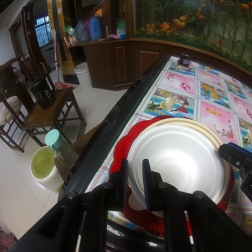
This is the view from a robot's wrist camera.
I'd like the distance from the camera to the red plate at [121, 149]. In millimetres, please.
approximately 172 millimetres
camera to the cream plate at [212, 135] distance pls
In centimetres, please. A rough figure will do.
approximately 14 centimetres
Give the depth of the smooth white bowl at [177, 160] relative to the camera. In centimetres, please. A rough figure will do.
approximately 15 centimetres
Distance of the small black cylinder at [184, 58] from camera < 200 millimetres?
no
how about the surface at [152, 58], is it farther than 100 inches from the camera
no
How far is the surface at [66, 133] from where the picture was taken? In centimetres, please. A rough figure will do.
approximately 117 centimetres
